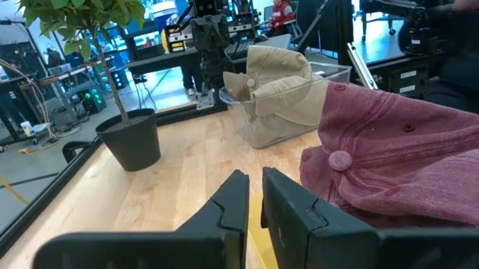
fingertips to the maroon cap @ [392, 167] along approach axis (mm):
80
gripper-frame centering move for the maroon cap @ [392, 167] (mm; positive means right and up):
+118, -40
